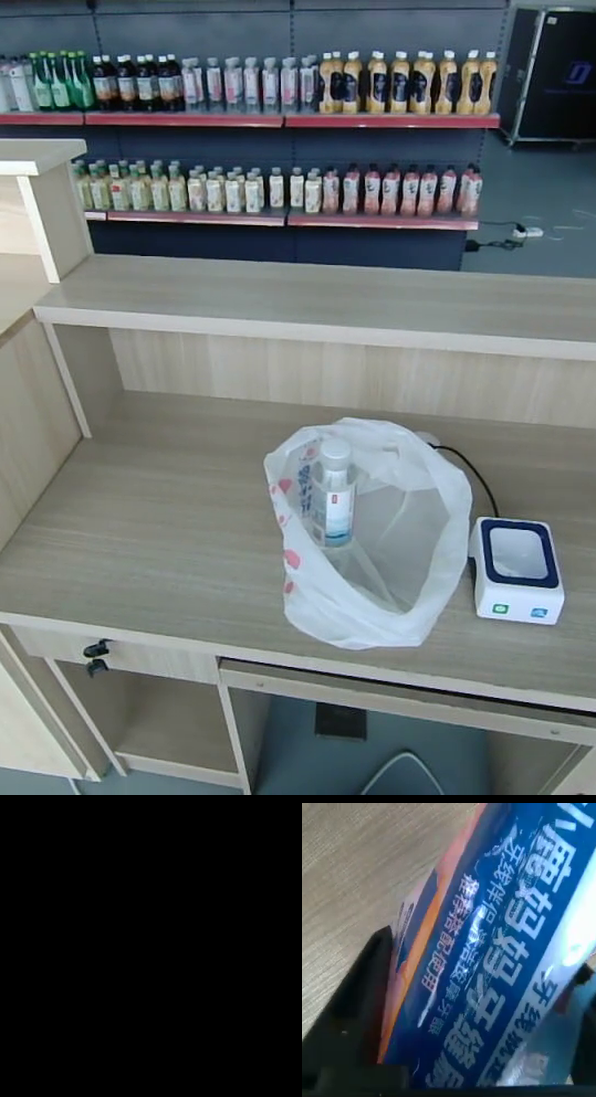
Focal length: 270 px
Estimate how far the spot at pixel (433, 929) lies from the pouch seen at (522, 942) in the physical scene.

2.7 cm

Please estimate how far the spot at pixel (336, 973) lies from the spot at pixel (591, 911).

19.8 cm

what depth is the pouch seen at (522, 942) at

6.9 cm

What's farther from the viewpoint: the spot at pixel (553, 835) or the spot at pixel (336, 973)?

the spot at pixel (336, 973)

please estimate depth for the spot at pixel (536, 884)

6.6 cm

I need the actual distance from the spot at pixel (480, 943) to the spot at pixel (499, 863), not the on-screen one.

2.2 cm

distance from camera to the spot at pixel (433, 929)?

8.1 cm

